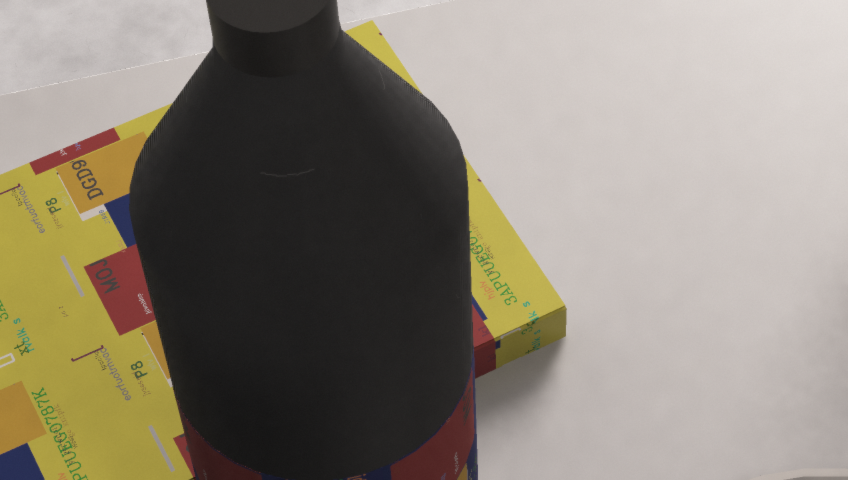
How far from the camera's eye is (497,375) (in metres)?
0.790

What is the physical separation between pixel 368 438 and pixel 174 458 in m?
0.190

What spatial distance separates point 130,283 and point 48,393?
0.176 ft

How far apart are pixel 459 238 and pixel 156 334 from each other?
260mm

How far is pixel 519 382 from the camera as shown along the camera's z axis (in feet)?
2.586

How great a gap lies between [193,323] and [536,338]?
0.876ft

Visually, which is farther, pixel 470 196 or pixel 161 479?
pixel 470 196

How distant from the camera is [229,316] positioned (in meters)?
0.530

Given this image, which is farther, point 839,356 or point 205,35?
point 205,35

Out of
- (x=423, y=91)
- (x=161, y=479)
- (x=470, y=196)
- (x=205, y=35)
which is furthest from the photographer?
(x=205, y=35)

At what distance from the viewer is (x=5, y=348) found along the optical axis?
0.781m

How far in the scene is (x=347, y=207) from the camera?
1.695 feet

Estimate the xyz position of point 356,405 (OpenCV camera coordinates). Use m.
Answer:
(-0.018, 0.044, 0.562)

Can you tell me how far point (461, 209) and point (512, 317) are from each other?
239mm

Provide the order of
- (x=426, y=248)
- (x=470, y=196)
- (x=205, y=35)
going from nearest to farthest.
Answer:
(x=426, y=248), (x=470, y=196), (x=205, y=35)

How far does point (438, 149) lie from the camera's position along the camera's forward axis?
54.2 centimetres

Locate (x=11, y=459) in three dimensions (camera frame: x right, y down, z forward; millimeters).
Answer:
(-146, 77, 754)

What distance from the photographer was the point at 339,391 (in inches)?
21.83

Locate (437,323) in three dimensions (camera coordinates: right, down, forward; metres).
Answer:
(0.004, 0.022, 0.559)

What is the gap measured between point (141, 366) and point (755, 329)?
228 mm

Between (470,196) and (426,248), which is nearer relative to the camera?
(426,248)

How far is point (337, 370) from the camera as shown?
1.792 feet

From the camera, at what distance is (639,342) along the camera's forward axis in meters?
0.796
